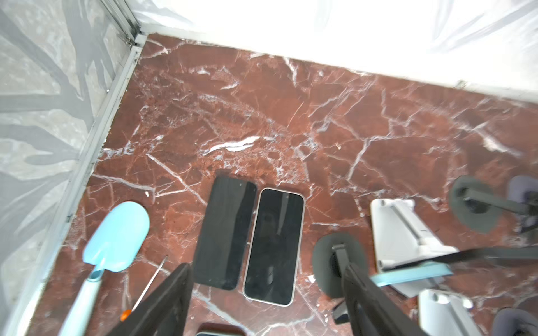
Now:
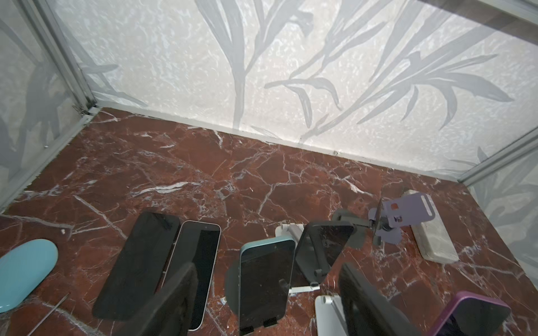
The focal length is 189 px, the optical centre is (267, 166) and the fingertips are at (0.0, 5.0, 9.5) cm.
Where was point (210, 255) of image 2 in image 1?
[295, 229]
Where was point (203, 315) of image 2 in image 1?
[293, 292]
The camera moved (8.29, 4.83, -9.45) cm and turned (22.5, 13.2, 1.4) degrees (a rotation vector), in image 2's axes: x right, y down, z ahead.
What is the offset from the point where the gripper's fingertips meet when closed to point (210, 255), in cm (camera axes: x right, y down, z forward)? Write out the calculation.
Same point in image 1: (295, 229)
Lens distortion: small
With the camera's turn undone = (295, 229) rotated by (-22.5, -13.2, -1.4) degrees = (255, 328)
Shift in y = 328 − 255 = 73 px
Pixels from centre = 328 − 166 = 162 px
Depth = (focal length × move down − pixels from centre × move ahead) / shift = (189 × 4.83 − 162 × (-9.45)) / 73 = (912.87 − (-1530.9)) / 73 = 2443.77 / 73 = 33.5 cm
Right of the camera ≈ -10.1 cm
Down from the camera ≈ 14.7 cm
From the fingertips = (right, down, depth) − fingertips = (-10.1, 14.7, 33.5) − (0.0, 5.0, 9.5) = (-10.1, 9.7, 24.0) cm
Would closing now pinch that exact spot? no
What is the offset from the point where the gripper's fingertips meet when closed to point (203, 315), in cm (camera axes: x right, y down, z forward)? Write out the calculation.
Same point in image 1: (293, 292)
Lens distortion: small
With the camera's turn undone = (293, 292) rotated by (-22.5, -13.2, -1.4) degrees = (256, 445)
Shift in y = 445 − 315 = 130 px
Pixels from centre = 445 − 166 = 279 px
Depth = (focal length × move down − pixels from centre × move ahead) / shift = (189 × 4.83 − 279 × (-9.45)) / 130 = (912.87 − (-2636.55)) / 130 = 3549.42 / 130 = 27.3 cm
Right of the camera ≈ -9.3 cm
Down from the camera ≈ 20.2 cm
From the fingertips = (right, down, depth) − fingertips = (-9.3, 20.2, 27.3) − (0.0, 5.0, 9.5) = (-9.3, 15.2, 17.8) cm
Would closing now pinch that exact spot? no
